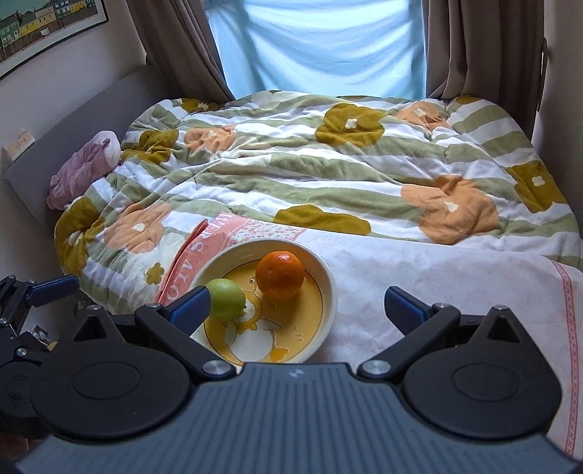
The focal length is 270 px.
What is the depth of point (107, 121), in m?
1.035
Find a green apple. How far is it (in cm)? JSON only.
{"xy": [227, 296], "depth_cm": 31.6}
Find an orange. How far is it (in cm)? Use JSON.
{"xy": [280, 274], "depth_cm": 31.9}
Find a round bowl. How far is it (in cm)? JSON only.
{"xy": [250, 251], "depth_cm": 39.2}
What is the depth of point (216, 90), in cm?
140.7
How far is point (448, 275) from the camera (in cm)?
33.0
